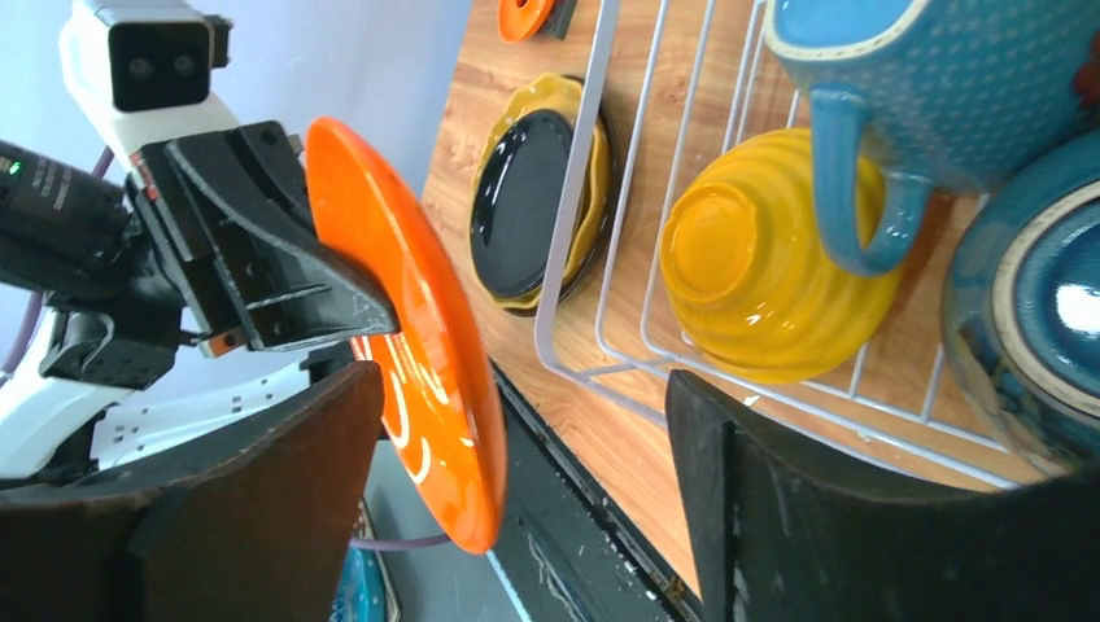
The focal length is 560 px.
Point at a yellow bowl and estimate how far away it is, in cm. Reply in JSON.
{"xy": [777, 314], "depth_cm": 23.5}
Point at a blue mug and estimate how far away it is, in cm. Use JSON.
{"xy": [933, 78], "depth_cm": 14.7}
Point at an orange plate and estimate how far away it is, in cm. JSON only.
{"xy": [524, 26], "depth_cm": 50.9}
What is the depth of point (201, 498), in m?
0.070
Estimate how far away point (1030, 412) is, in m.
0.147
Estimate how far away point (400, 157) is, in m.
0.752
